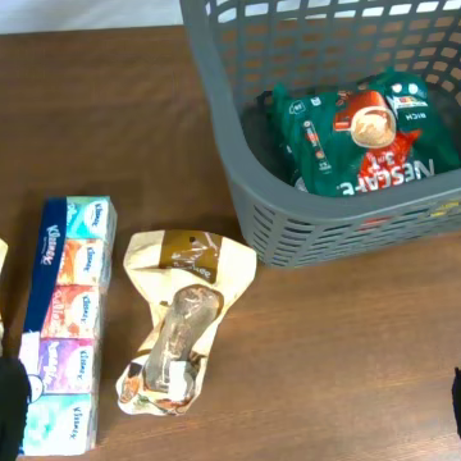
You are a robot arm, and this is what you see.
> What's the approach-axis offset to the tissue multipack at pixel (78, 223) from the fingertips?
34.8 cm
> What's the approach-axis offset to the beige snack packet at pixel (190, 268) from the fingertips?
33.0 cm
> how far left-right is the tissue multipack at pixel (78, 223) relative to the hand
left: 19.6 cm
> Work out how far left or right the beige snack packet at pixel (190, 268) is from the claw.
left: 7.2 cm
